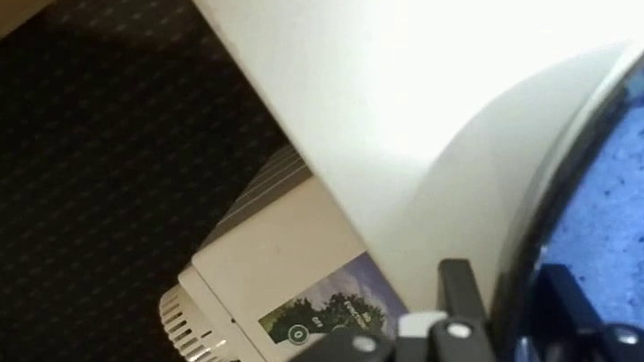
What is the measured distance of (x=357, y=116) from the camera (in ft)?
0.610

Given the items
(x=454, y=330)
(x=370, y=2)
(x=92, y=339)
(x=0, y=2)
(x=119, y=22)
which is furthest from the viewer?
(x=92, y=339)

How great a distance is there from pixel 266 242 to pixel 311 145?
19.1 cm

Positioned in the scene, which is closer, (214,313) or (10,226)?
(214,313)

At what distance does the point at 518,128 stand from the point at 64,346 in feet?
3.393

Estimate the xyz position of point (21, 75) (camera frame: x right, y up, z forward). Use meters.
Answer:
(-0.416, 0.145, 0.988)

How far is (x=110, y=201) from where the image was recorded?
1024 millimetres

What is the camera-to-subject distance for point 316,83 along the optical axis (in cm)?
18.5

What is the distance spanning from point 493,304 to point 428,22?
0.078 meters

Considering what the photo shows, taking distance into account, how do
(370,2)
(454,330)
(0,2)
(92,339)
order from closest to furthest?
(454,330), (370,2), (0,2), (92,339)

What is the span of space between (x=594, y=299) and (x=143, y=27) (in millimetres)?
897

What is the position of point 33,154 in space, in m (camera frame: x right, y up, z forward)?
(-0.413, 0.036, 1.012)

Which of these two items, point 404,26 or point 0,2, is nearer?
point 404,26

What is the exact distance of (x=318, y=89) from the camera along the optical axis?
7.28 inches

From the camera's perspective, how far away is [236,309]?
0.380 meters

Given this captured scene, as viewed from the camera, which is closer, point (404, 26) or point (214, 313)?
point (404, 26)

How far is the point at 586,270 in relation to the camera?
6.48 inches

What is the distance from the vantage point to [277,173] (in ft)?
1.574

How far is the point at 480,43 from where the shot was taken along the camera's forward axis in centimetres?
18.1

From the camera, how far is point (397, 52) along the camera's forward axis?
7.18 inches

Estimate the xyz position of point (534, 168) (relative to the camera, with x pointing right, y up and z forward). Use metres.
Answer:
(0.062, 0.004, 0.187)

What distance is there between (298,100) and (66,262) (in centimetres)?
95.1

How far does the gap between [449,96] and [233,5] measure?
0.063 meters
